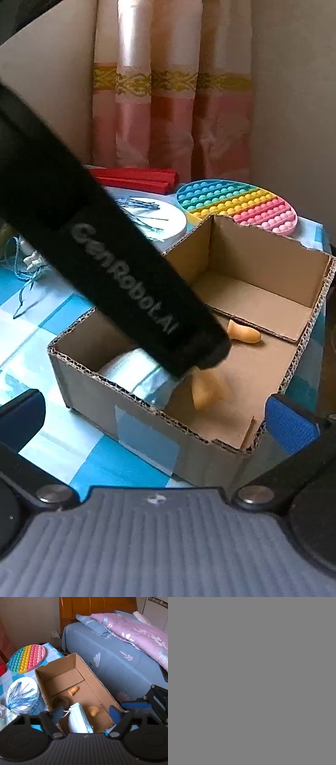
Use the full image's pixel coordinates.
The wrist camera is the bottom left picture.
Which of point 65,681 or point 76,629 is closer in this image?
point 65,681

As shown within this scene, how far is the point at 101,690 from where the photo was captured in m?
0.24

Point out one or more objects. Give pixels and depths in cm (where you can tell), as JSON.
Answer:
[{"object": "bed", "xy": [126, 664], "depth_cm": 57.2}, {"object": "pale blue face mask", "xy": [79, 720], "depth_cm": 19.6}, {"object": "open cardboard box", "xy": [100, 681]}, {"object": "orange foam earplug", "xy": [73, 690], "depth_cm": 28.2}, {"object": "rainbow bubble mat", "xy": [27, 657], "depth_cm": 38.0}, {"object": "blue tassel", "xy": [22, 694], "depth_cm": 19.7}]

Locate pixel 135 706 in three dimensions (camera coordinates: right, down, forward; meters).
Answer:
(0.095, 0.045, 0.154)

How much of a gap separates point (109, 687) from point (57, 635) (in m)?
0.93

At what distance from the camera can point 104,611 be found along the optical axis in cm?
108.3

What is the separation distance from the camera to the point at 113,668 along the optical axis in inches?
26.19

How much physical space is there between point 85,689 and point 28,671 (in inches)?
9.47

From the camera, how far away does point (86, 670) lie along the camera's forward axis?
0.27m

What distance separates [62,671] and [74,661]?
0.05 meters

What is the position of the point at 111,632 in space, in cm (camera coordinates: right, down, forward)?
(25.6, -45.8, 80.2)

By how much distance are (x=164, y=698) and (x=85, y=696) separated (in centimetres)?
21.2

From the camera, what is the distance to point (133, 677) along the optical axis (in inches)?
21.84

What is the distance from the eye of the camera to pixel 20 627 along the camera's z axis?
76.7cm

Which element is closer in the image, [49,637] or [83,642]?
[83,642]

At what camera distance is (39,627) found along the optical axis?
920mm

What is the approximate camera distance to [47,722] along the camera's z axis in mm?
75

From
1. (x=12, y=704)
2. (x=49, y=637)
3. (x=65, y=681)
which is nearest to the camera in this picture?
(x=12, y=704)
